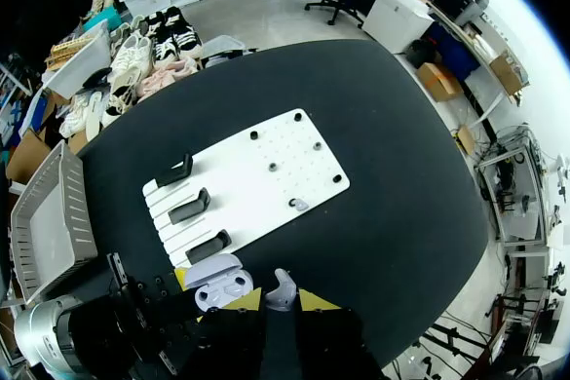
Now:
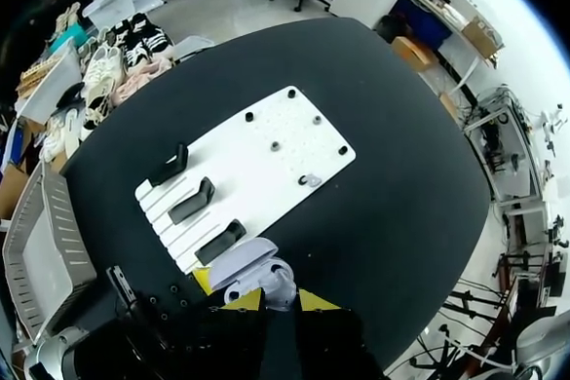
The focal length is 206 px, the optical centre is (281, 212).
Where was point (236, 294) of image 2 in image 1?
[205, 295]
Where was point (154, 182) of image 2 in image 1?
[160, 183]
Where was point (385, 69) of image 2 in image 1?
[398, 100]
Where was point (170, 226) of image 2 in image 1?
[168, 224]
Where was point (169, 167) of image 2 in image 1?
[174, 171]
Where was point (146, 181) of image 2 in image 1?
[153, 181]
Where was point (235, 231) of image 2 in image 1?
[223, 239]
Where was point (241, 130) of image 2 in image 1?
[244, 146]
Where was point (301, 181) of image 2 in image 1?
[291, 203]
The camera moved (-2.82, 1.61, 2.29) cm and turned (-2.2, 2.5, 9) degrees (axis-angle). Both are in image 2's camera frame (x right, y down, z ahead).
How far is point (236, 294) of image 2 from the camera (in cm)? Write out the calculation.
In image 1: (205, 295)
Lens distortion: too large to triangulate
Depth by eye ≈ 11.3 cm
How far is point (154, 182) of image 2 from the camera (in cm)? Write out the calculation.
In image 1: (160, 183)
Lens distortion: too large to triangulate
Depth by eye ≈ 22.7 cm
